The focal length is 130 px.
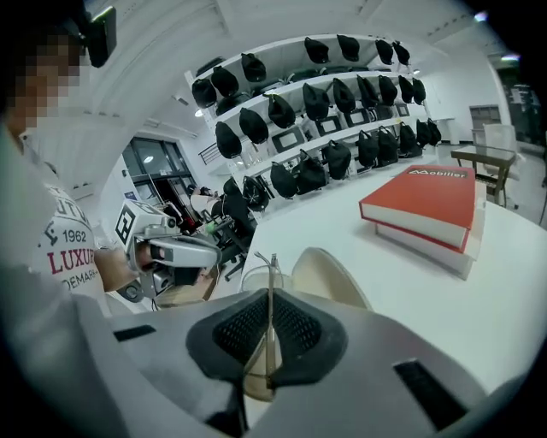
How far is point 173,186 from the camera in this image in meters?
3.910

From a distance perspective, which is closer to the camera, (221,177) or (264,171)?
(264,171)

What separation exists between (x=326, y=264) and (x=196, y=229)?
177.09 inches

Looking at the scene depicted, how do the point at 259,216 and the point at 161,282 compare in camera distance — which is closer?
the point at 161,282

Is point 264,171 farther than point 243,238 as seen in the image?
No

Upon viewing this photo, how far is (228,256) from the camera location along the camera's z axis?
4.282ft

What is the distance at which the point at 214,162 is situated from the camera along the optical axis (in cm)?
541.5

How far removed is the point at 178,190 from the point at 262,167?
4.982 meters

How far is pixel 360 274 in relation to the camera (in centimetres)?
16.3

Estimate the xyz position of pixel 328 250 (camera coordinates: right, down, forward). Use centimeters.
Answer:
(10.9, 5.6, 24.2)

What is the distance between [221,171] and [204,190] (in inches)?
156.18

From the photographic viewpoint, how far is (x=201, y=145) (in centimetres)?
512.4

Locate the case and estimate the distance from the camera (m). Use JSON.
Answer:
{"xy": [329, 276], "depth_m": 0.145}

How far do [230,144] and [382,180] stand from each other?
0.808 meters

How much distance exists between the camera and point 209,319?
58 mm

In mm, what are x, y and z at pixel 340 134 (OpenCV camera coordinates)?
(442, -578, 701)

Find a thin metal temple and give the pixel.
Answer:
[271,268]

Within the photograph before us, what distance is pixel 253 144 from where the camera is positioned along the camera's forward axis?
76.8 cm

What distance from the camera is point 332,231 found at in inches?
11.40
